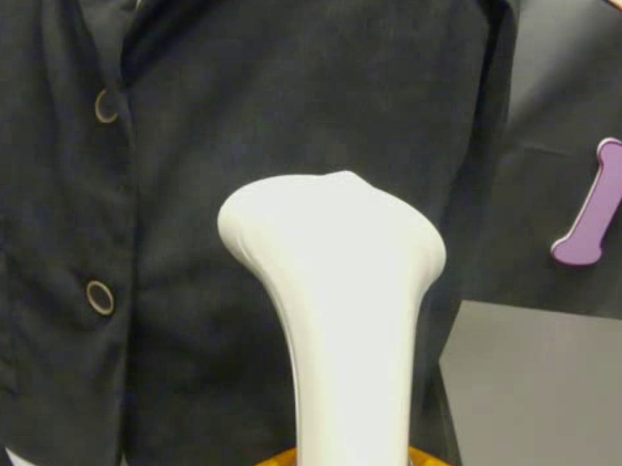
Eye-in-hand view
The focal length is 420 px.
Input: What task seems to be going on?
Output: A garment seems to be getting steamed.
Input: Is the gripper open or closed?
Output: It's hard to be sure, but it seems to be closed around something, with only orange parts showing at the bottom edge.
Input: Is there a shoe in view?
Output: No, there isn't.
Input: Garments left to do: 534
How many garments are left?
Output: 534 garments
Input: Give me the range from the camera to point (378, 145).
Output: 216 millimetres.
